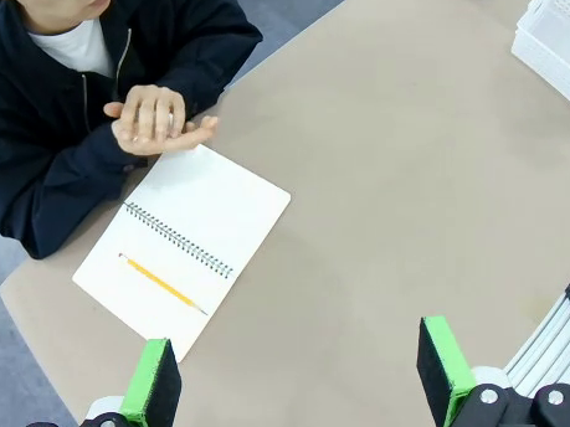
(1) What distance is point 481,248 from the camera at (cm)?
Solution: Estimated at 59.9 cm.
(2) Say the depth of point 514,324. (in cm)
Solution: 56.2 cm or so.
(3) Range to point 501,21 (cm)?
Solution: Approximately 72.3 cm.
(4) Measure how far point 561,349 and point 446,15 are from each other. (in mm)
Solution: Roughly 632 mm in a straight line.
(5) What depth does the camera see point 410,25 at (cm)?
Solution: Close to 72.7 cm.
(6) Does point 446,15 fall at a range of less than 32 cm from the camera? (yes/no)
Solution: No
